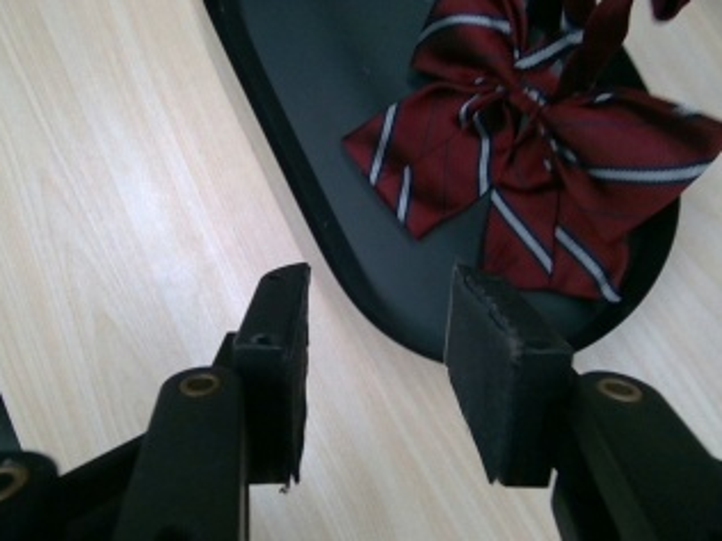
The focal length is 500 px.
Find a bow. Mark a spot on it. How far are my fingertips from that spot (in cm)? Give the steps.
Where the fingertips would meet: pixel (369, 295), depth ~ 11.2 cm
Bow: pixel (579, 154), depth ~ 19.3 cm
Forward = object depth - fingertip depth = 19.3 - 11.2 = 8.1 cm
Right of the fingertips ~ 8.8 cm
Down from the fingertips ~ -5.1 cm
Straight-line distance = sqrt(forward**2 + right**2 + down**2) = sqrt(8.1**2 + 8.8**2 + (-5.1)**2) = 13.0 cm
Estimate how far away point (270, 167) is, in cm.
25.9
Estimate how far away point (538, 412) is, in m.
0.071
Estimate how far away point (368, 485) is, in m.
0.239
